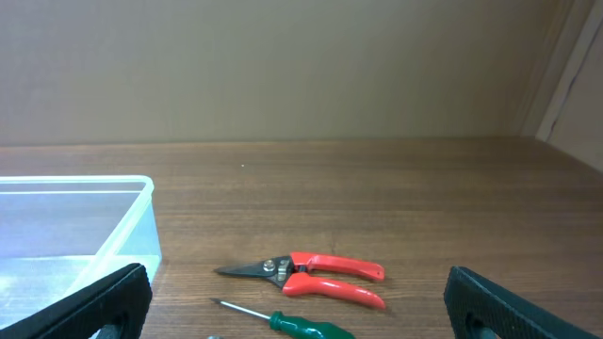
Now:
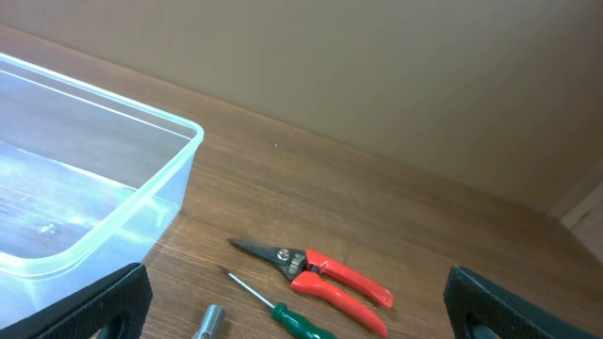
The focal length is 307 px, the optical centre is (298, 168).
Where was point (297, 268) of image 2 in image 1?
[285, 274]
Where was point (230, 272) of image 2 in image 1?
[222, 300]
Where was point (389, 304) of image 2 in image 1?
[382, 276]
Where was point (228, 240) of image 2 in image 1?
[214, 271]
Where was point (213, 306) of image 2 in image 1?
[211, 337]
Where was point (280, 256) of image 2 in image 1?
[266, 268]
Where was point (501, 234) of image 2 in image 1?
[481, 169]
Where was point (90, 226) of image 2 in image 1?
hidden
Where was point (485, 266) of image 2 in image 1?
[471, 206]
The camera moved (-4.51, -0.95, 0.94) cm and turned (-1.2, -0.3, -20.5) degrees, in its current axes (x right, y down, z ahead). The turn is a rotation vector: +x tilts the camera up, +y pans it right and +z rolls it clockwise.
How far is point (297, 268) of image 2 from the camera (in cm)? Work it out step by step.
Match in image 1: (285, 274)
Lens distortion: small
Without the rotation = (285, 274) rotated by (1.2, 0.3, 20.5) degrees = (252, 256)
Parallax in x = 252 - 297 = -45 px
Pixels from centre = 252 - 298 = -46 px
Depth = (focal length · move right - pixels from centre · move ahead) / parallax = (307 · (-4.51) - (-46) · 0.94) / (-45) = (-1384.57 - (-43.24)) / (-45) = -1341.33 / (-45) = 29.8 cm
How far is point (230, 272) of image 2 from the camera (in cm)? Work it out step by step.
Match in image 1: (222, 300)
Lens distortion: small
Without the rotation = (222, 300) rotated by (1.2, 0.3, 20.5) degrees = (184, 258)
Parallax in x = 184 - 230 = -46 px
Pixels from centre = 184 - 298 = -114 px
Depth = (focal length · move right - pixels from centre · move ahead) / parallax = (307 · (-4.51) - (-114) · 0.94) / (-46) = (-1384.57 - (-107.16)) / (-46) = -1277.41 / (-46) = 27.8 cm
